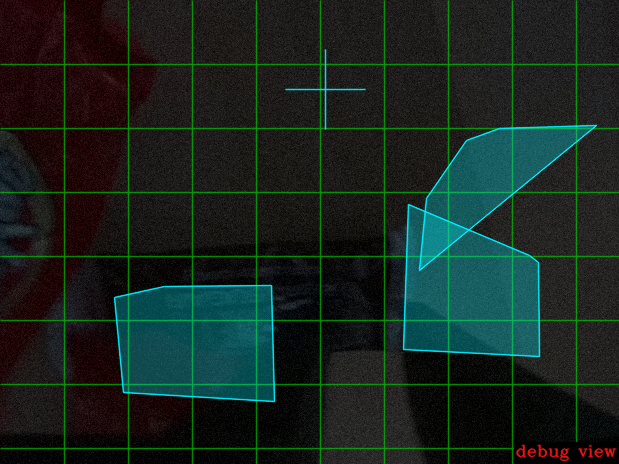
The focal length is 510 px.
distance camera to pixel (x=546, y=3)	9.2 centimetres
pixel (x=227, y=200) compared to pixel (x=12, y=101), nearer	pixel (x=12, y=101)
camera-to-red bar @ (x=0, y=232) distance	7.6 centimetres
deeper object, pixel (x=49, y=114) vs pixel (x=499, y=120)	pixel (x=499, y=120)
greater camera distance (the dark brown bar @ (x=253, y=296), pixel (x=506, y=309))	pixel (x=506, y=309)
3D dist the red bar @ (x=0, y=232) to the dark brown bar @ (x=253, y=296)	4.0 centimetres
